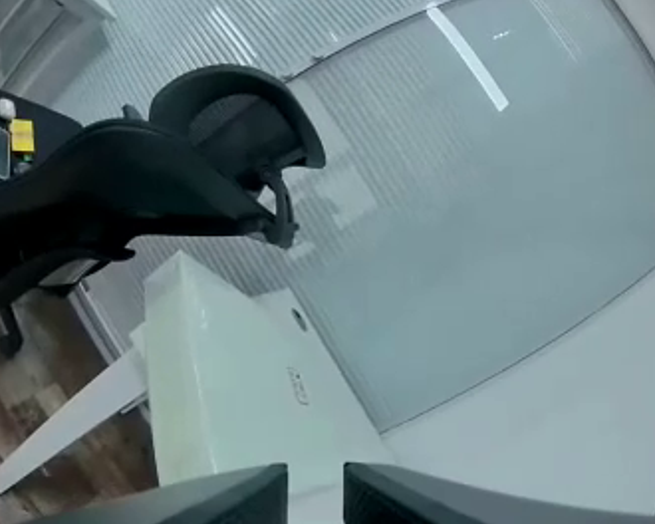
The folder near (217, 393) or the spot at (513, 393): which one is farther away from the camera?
spot at (513, 393)
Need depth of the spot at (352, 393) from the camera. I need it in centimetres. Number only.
82.1
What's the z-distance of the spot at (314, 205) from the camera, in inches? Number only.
33.6
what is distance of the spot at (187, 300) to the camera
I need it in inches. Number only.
9.8
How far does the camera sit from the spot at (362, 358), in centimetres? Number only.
85.6
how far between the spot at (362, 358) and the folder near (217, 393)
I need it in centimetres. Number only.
70.6
